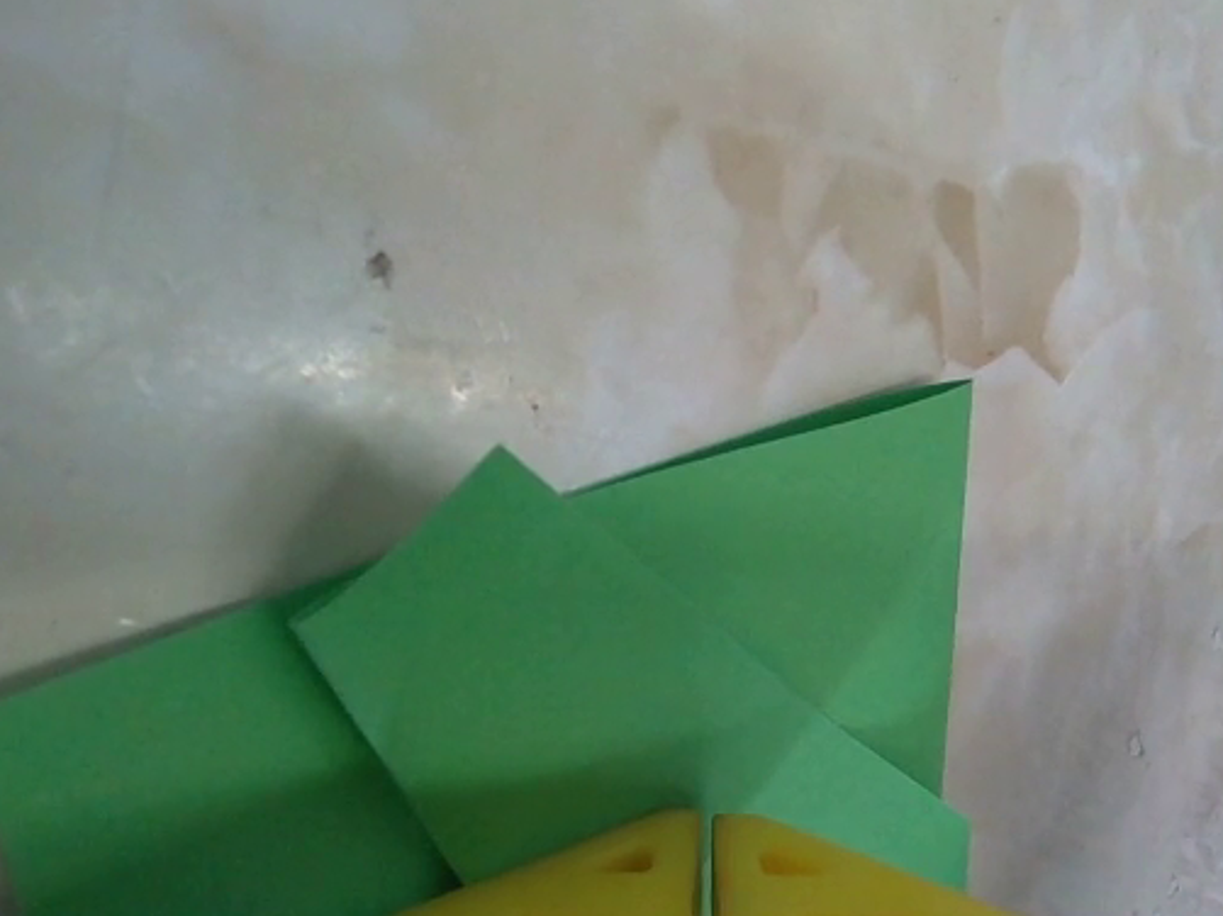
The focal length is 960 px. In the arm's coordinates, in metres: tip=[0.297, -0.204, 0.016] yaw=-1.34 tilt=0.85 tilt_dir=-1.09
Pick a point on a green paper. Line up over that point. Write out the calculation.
Green paper: at (196, 819)
Where the gripper would land: (676, 843)
Offset right in the picture ≈ -0.043 m
Offset up in the picture ≈ 0.022 m
Picture right, in the arm's axes = (cos(yaw), sin(yaw)) = (cos(-1.34), sin(-1.34)) = (0.229, -0.973)
Picture up, in the arm's axes = (-sin(yaw), cos(yaw)) = (0.973, 0.229)
Move = offset right * picture right + offset up * picture up = -0.043 * (0.229, -0.973) + 0.022 * (0.973, 0.229) = (0.012, 0.047) m
Target = tip + move = (0.297, -0.204) + (0.012, 0.047) = (0.309, -0.157) m
Length of the move = sqrt(0.012^2 + 0.047^2) = 0.049 m
Lined up to begin with (within 0.02 m)? 0.049 >= 0.02, so no
